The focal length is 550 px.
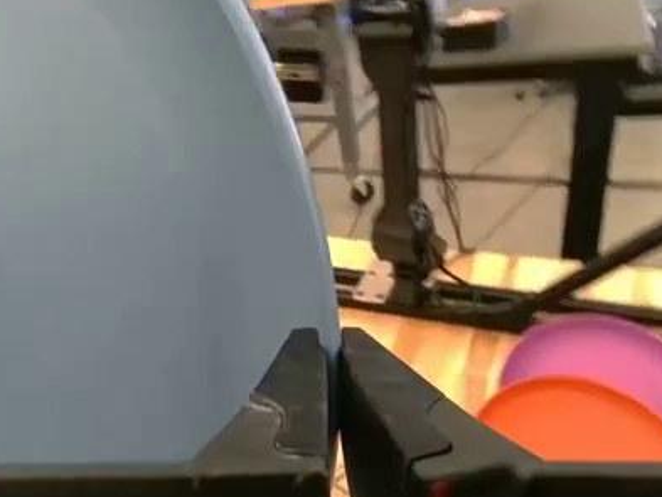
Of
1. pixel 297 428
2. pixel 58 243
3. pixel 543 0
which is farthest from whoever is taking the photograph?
pixel 543 0

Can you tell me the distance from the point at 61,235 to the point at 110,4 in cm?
6.2

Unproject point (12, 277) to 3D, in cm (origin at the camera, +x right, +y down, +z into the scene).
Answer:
(-9.4, 0.8, 15.3)

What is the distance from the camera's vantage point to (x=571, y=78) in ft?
3.640

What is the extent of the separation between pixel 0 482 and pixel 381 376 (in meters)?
0.059

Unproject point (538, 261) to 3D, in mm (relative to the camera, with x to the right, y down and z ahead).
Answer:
(323, 22, 890)

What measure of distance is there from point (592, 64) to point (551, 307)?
0.573 metres

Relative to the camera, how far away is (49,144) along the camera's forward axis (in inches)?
5.42

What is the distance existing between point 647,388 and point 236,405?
23.26 inches

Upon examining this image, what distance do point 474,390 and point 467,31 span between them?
0.819 m

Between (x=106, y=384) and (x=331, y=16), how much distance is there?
93.47 inches

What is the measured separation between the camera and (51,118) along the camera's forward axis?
135 millimetres

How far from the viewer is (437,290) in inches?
33.08

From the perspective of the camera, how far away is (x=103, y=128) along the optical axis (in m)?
0.131

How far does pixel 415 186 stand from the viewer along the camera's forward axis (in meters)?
0.709

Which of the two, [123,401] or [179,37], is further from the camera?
[123,401]

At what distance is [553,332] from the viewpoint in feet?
2.149

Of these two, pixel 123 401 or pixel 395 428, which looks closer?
pixel 395 428

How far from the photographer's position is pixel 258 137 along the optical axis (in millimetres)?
112

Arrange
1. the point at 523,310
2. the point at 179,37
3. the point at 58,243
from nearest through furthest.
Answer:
the point at 179,37 < the point at 58,243 < the point at 523,310

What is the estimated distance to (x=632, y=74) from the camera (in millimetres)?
1073

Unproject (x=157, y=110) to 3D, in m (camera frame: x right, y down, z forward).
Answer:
(-0.040, -0.032, 0.124)

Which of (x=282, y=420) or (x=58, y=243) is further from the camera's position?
(x=58, y=243)
